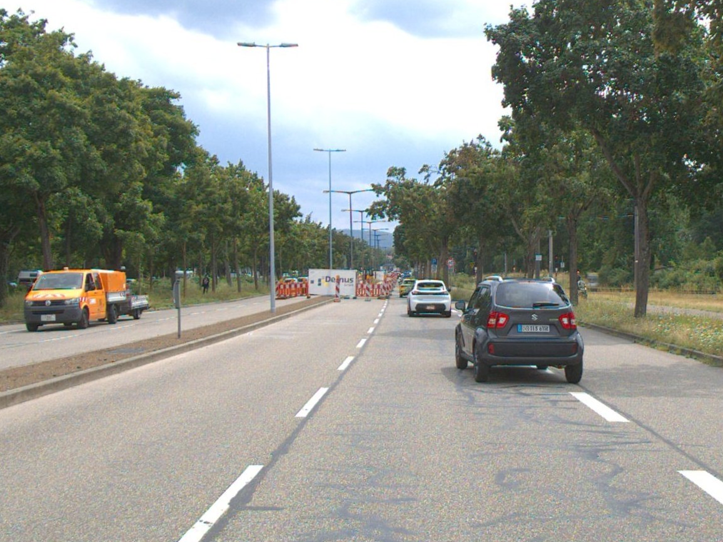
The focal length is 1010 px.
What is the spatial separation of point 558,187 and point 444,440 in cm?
3589

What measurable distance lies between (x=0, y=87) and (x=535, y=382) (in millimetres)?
35753

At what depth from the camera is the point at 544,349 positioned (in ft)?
47.3

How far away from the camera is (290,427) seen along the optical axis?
35.0ft

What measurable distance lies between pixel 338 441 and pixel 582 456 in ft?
7.60

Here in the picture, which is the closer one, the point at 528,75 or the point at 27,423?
the point at 27,423

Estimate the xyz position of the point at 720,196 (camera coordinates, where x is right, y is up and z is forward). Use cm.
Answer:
(1133, 225, 3112)

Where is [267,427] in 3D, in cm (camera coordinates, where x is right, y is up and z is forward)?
(-97, -155, 1060)

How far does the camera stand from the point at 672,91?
2825 cm

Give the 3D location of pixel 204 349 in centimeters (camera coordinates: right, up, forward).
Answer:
(-335, -162, 2201)

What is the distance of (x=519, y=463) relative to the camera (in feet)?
27.7

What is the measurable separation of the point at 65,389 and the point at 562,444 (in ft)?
24.3

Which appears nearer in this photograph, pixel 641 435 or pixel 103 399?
pixel 641 435

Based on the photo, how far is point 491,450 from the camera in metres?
9.02

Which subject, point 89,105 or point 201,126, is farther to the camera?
point 201,126

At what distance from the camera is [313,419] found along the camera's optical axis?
11097 millimetres

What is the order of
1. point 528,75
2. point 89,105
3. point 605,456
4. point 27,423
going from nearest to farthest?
point 605,456 < point 27,423 < point 528,75 < point 89,105

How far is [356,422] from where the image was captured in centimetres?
1075

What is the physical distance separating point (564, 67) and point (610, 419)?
20.6 metres

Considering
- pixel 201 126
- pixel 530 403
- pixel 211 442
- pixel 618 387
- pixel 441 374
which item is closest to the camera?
pixel 211 442

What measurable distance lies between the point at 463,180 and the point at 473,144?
3.31 metres

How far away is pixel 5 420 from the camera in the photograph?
11.1 meters

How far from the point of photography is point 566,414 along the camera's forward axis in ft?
37.7
